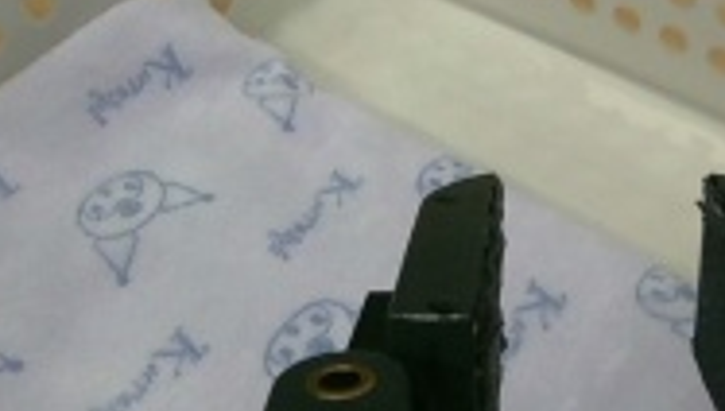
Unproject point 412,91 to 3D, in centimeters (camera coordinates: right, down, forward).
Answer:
(1.6, -3.4, 25.3)

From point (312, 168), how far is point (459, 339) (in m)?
0.135

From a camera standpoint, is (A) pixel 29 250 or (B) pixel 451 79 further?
(B) pixel 451 79

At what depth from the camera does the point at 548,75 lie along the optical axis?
24.6 centimetres

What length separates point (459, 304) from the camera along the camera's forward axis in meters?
0.076

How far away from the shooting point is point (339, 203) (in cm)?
19.8

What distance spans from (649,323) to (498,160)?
3.19 inches

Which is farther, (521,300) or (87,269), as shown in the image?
(87,269)

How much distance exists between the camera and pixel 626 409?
15.1 cm

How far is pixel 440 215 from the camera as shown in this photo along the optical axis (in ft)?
0.310

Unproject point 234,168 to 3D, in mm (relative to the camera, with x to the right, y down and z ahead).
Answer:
(-29, -9, 209)

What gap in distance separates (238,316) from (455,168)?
6.0 centimetres

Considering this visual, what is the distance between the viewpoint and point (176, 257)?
7.67 inches

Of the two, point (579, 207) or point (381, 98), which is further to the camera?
point (381, 98)

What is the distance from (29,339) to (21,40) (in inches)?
3.05

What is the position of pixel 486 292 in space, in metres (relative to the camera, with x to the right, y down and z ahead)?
(0.012, 0.009, 0.082)

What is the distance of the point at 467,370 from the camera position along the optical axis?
0.074 m

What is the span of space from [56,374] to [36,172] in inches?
2.01

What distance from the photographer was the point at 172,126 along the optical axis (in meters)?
0.219

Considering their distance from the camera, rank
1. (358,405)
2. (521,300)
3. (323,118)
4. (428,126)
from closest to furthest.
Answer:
(358,405)
(521,300)
(323,118)
(428,126)

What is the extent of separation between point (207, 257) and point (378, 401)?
5.12 inches

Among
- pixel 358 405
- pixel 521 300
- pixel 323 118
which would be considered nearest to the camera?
pixel 358 405

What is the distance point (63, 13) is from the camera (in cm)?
22.7
